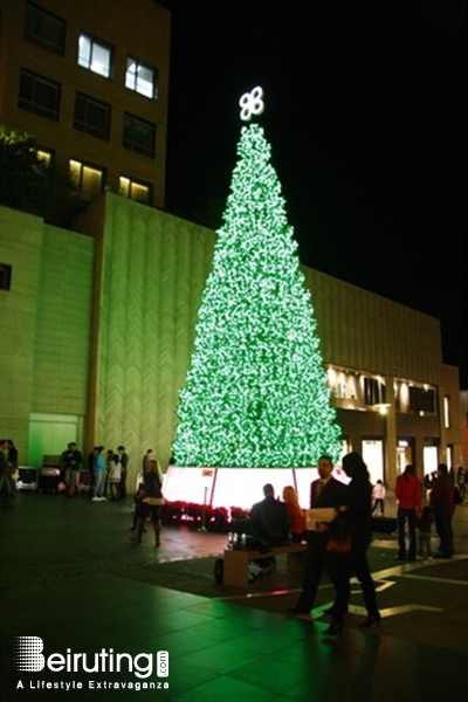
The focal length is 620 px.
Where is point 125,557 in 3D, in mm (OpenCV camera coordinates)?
(-1839, 3509, 10609)

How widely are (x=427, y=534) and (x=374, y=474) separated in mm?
30899

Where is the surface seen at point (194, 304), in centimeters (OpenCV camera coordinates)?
(-181, -213, 2881)

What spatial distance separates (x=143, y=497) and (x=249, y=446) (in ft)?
14.4

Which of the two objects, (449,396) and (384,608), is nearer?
(384,608)

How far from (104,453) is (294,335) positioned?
10.8 m

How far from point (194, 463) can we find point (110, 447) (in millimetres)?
9022

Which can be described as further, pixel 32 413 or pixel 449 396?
pixel 449 396

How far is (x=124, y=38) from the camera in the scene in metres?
35.1

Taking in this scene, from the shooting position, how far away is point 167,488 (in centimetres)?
1694

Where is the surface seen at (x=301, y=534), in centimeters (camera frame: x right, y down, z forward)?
(114, 310, 1056)

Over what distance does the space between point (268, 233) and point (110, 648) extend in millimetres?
13490

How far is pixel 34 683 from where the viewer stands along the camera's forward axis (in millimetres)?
4922

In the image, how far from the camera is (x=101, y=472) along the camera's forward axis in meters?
21.2

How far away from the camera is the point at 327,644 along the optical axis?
19.9 feet

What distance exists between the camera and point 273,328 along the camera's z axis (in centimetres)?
1686

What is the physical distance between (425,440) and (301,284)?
3294cm

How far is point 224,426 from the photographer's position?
16.4 meters

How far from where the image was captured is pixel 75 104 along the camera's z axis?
32594mm

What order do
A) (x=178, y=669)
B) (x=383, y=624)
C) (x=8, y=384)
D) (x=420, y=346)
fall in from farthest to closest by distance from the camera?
1. (x=420, y=346)
2. (x=8, y=384)
3. (x=383, y=624)
4. (x=178, y=669)

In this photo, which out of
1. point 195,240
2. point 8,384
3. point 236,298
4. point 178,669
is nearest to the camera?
point 178,669

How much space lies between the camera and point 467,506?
92.8 ft

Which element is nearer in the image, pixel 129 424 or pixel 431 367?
pixel 129 424
